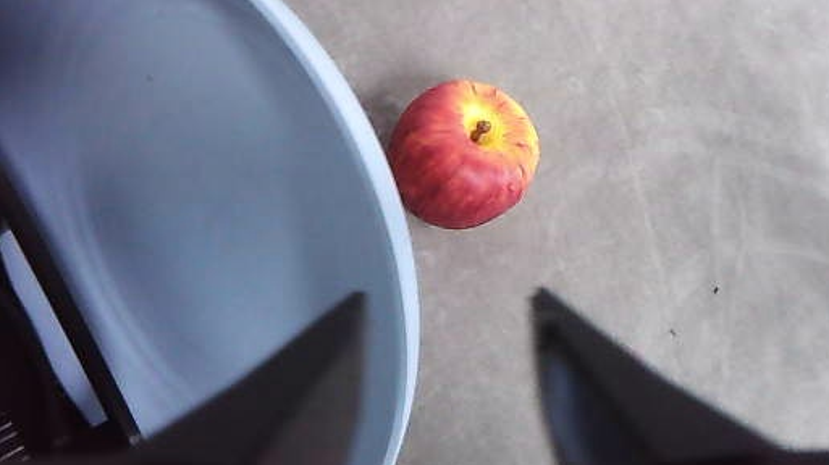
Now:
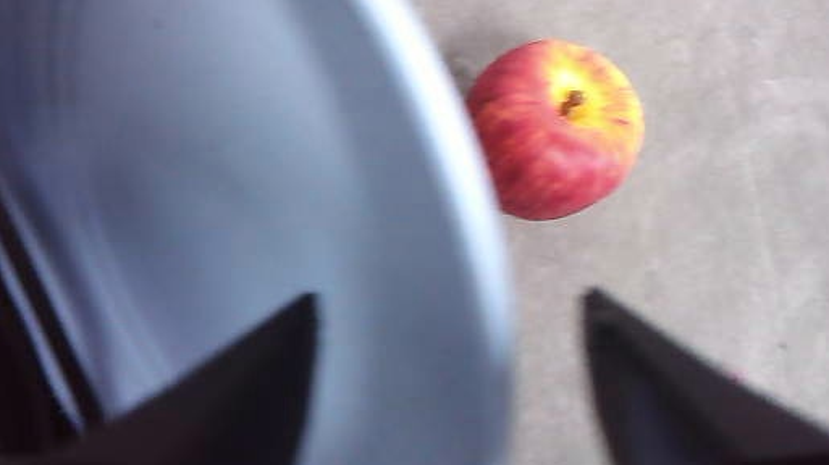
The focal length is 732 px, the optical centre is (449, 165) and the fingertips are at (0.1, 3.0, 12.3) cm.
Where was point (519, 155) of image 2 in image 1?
[438, 174]
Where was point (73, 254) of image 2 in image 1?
[72, 263]
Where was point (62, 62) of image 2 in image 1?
[67, 109]
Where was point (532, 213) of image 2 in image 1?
[452, 223]
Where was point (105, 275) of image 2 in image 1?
[100, 280]
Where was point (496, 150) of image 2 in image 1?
[419, 171]
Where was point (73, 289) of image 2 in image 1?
[72, 292]
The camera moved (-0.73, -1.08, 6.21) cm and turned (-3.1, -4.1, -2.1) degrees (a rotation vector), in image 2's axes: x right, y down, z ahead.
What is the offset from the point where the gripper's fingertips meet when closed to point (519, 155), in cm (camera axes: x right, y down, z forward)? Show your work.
Match in image 1: (438, 174)
Lens distortion: small
Corrected for the turn = (438, 174) rotated by (3.1, 4.1, 2.1) degrees = (491, 135)
Parallax in x = 491 - 519 = -28 px
Pixels from centre = 491 - 449 = 42 px
Depth = (focal length * move right - pixels from centre * move ahead) / parallax = (732 * (-0.73) - 42 * 6.21) / (-28) = (-534.36 - 260.82) / (-28) = -795.18 / (-28) = 28.4 cm
Right of the camera = (x - centre x) * depth / focal length = (519 - 449) * 28.4 / 732 = 2.7 cm
Down from the camera = (y - centre y) * depth / focal length = (155 - 165) * 28.4 / 732 = -0.4 cm
From the fingertips = (right, down, depth) - fingertips = (2.7, -0.4, 28.4) - (0.1, 3.0, 12.3) = (2.6, -3.4, 16.1) cm
If I closed now, would that point be between the fingertips? no
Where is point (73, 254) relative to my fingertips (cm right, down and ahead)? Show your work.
Match in image 1: (72, 263)
Lens distortion: small
Corrected for the turn = (72, 263) rotated by (3.1, 4.1, 2.1) degrees = (135, 208)
Parallax in x = 135 - 73 = 62 px
Pixels from centre = 135 - 449 = -314 px
Depth = (focal length * move right - pixels from centre * move ahead) / parallax = (732 * (-0.73) - (-314) * 6.21) / 62 = (-534.36 - (-1949.94)) / 62 = 1415.58 / 62 = 22.8 cm
Right of the camera = (x - centre x) * depth / focal length = (73 - 449) * 22.8 / 732 = -11.7 cm
Down from the camera = (y - centre y) * depth / focal length = (254 - 165) * 22.8 / 732 = 2.8 cm
From the fingertips = (right, down, depth) - fingertips = (-11.7, 2.8, 22.8) - (0.1, 3.0, 12.3) = (-11.8, -0.2, 10.5) cm
If I closed now, would that point be between the fingertips? no
